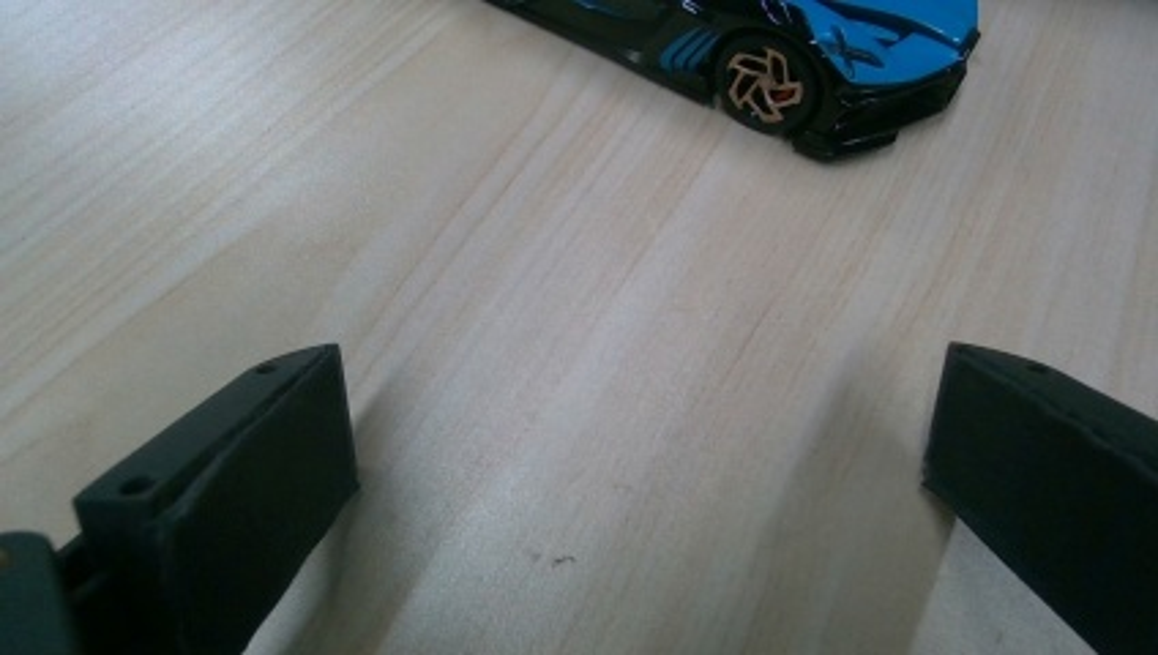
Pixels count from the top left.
[request] How much jaw opening does the wheel at (766, 77) require?
(1) 1.9 inches
(2) 0.9 inches
[reply] 2
[request] How far is it from the wheel at (766, 77) over to the car at (826, 72)?
(1) 0.5 inches
(2) 0.9 inches
[reply] 1
[request] What's the z-distance of the car from the camera?
(1) 6.5 inches
(2) 4.5 inches
[reply] 2
[request] What's the distance from my viewpoint to the wheel at (766, 77)?
(1) 4.8 inches
(2) 2.5 inches
[reply] 1
